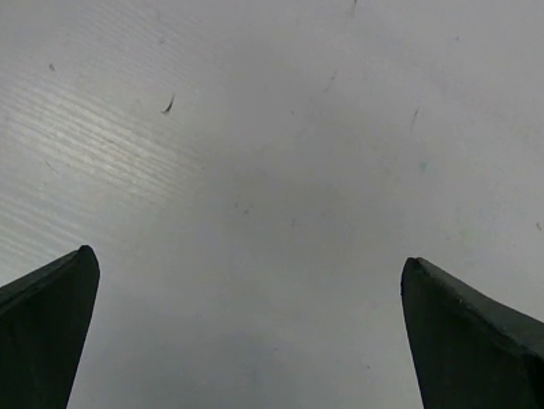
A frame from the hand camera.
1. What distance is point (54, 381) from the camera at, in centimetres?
Approximately 12.1 centimetres.
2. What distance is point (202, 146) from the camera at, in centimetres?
Approximately 32.5 centimetres.
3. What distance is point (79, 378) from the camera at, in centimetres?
Approximately 30.1 centimetres.
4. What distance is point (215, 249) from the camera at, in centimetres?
Approximately 32.5 centimetres.
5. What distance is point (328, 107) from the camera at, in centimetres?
Approximately 34.7 centimetres.
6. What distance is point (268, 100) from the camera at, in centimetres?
Approximately 33.7 centimetres.
